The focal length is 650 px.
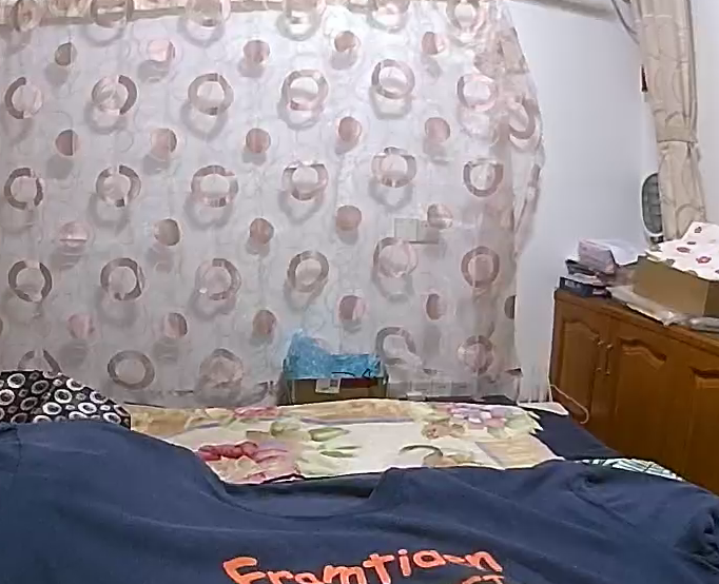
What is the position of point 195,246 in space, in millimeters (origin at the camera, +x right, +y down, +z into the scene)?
(-538, -162, 2132)

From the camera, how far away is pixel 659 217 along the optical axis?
2276 millimetres

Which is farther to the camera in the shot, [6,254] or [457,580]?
[6,254]

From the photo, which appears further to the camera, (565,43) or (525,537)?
(565,43)

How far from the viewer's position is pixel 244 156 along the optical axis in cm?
214.2

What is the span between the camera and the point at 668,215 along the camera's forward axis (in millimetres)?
2151

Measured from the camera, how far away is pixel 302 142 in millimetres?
2180

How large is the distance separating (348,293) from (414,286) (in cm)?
23.5

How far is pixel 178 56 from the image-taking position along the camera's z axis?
2.06 m

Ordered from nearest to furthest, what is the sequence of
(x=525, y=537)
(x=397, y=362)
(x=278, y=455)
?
(x=525, y=537), (x=278, y=455), (x=397, y=362)

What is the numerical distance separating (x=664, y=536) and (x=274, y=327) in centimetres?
183.7

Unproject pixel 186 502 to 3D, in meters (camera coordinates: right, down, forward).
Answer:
(-0.127, 0.153, 0.449)

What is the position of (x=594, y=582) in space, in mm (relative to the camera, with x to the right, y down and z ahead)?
(165, 186, 391)

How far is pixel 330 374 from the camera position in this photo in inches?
82.93

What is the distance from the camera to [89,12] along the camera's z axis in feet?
6.45

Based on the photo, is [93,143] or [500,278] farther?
[500,278]

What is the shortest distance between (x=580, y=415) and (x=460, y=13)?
1.51 meters

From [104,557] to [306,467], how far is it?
0.91 m

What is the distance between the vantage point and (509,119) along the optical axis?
2304 mm

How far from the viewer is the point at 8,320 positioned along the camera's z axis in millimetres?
1998

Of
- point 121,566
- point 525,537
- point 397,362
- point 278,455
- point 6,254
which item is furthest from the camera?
point 397,362

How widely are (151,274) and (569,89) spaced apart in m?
1.69

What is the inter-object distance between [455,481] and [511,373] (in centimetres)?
190.9
